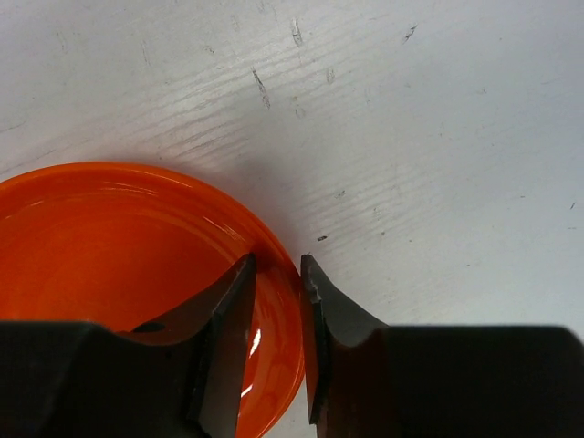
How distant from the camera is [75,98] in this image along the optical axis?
13.8cm

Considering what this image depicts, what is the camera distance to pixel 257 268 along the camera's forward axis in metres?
0.16

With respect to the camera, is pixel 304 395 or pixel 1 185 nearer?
pixel 1 185

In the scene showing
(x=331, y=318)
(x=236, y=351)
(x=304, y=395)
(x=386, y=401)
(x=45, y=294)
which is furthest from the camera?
(x=304, y=395)

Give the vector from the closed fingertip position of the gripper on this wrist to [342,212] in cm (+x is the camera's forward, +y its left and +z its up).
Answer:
(1.1, -2.9, 2.2)

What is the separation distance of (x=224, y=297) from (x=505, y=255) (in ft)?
0.48

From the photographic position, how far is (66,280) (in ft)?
0.51

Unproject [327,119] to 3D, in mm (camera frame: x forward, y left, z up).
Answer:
(149, -14, 44)

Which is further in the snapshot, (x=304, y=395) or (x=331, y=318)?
(x=304, y=395)

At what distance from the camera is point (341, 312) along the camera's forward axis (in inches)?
3.39

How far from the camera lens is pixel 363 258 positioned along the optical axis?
16.8cm

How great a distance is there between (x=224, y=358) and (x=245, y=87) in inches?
4.09

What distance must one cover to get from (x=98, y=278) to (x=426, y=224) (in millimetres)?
150

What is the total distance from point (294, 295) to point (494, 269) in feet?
0.33

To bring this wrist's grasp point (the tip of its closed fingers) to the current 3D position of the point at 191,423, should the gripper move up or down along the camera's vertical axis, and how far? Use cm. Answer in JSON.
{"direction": "down", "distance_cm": 2.2}

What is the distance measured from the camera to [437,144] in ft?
0.51

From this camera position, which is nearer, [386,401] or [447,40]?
[386,401]

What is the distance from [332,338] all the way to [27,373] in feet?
0.15

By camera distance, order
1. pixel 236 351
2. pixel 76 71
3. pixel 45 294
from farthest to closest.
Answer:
1. pixel 45 294
2. pixel 76 71
3. pixel 236 351

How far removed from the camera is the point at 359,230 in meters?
0.16

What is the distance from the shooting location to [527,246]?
174 millimetres

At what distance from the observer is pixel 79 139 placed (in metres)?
0.14

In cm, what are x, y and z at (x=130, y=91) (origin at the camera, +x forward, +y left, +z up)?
(13.9, 6.4, 5.2)

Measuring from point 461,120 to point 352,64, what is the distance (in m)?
0.05

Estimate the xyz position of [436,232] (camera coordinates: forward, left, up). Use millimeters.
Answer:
(167, -68, -4)

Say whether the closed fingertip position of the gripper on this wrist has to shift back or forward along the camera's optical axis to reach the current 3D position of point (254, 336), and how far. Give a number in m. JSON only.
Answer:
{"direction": "forward", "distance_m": 0.022}

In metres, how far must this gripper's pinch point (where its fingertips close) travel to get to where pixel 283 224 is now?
0.02
